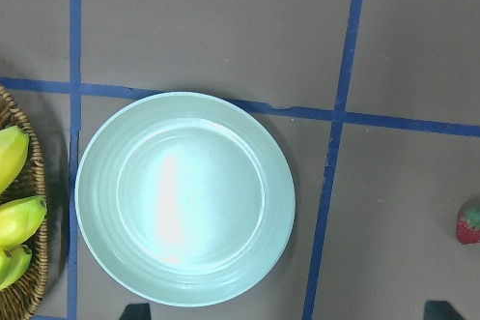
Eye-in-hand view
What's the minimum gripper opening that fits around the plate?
Maybe 196 mm.
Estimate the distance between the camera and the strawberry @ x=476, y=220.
Estimated at 403 mm.
